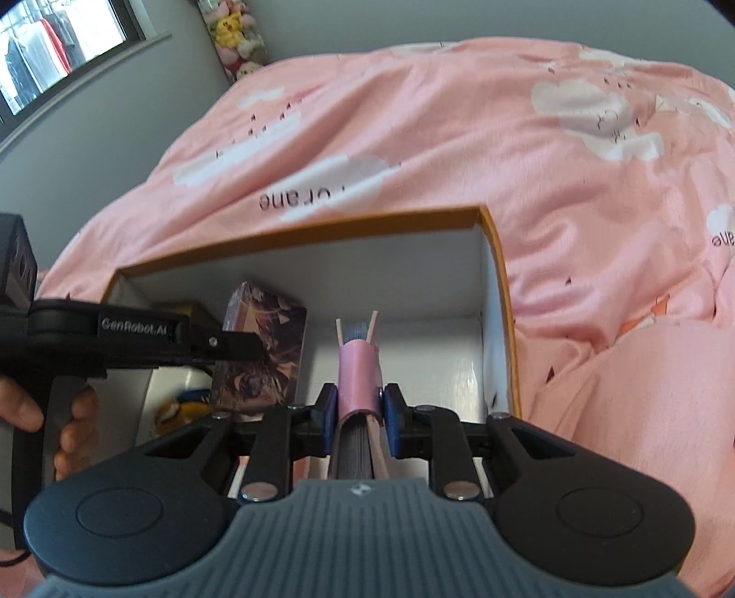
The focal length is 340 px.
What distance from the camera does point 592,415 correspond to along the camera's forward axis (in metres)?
0.16

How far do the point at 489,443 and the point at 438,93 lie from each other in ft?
1.22

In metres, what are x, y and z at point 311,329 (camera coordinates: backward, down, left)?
(-0.295, 0.016, 0.043)

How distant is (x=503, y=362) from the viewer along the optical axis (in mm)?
145

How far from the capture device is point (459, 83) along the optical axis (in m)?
0.32

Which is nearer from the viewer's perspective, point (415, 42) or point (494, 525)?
point (494, 525)

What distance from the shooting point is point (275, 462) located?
0.07 meters

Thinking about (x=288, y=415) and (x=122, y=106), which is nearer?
(x=288, y=415)

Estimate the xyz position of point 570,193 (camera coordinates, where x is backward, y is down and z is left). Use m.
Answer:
(-0.264, -0.108, -0.193)

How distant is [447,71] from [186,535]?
17.66 inches

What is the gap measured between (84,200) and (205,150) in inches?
37.44

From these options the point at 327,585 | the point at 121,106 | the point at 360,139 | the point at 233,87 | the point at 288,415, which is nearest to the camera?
the point at 327,585

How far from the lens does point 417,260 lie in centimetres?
21.3

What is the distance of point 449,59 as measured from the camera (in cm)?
33.8

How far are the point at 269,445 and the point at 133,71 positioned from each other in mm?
1824

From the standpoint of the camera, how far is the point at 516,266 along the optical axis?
0.27 m

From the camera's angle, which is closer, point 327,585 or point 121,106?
point 327,585

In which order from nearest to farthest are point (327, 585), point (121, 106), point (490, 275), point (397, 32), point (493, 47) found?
1. point (327, 585)
2. point (490, 275)
3. point (493, 47)
4. point (121, 106)
5. point (397, 32)

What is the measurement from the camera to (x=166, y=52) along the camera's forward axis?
1.16 meters

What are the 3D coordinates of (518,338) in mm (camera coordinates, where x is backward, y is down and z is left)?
(-241, 21, -118)

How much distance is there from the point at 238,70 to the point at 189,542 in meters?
2.15

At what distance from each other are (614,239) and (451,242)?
0.639 feet

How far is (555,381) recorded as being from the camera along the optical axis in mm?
208
